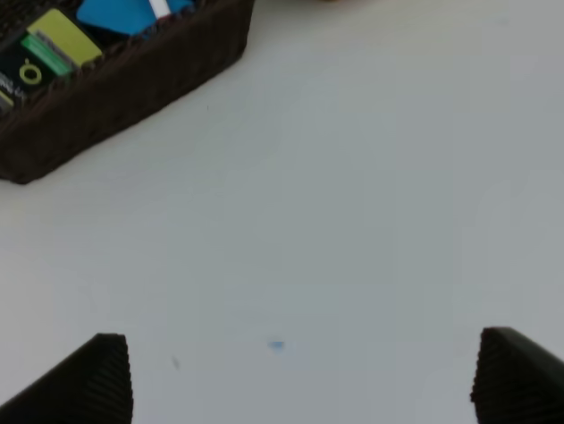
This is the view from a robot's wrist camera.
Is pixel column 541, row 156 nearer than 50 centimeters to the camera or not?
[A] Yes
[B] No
[A]
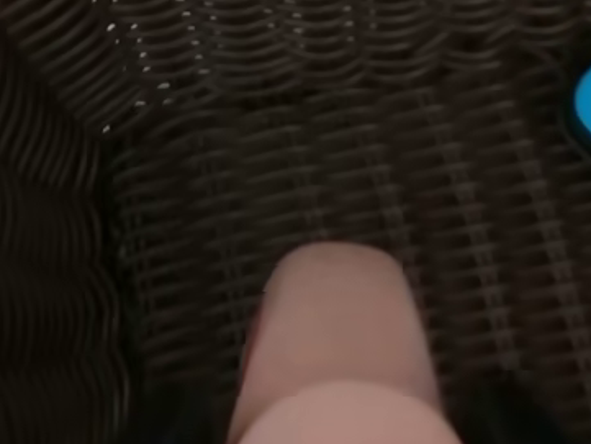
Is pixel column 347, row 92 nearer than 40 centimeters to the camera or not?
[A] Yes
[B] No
[A]
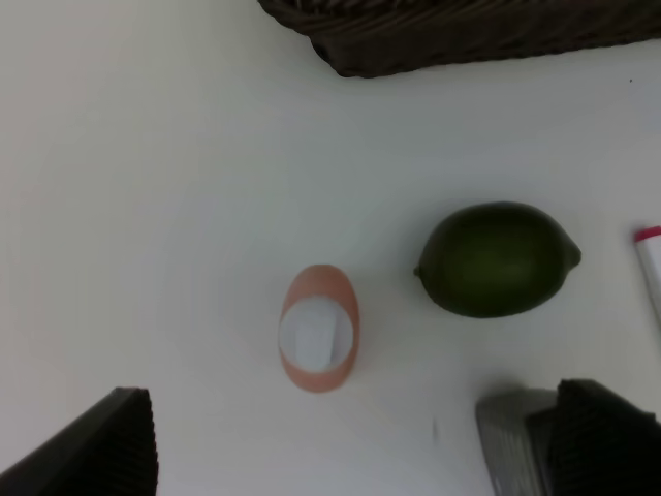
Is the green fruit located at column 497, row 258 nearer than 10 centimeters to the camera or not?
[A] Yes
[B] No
[B]
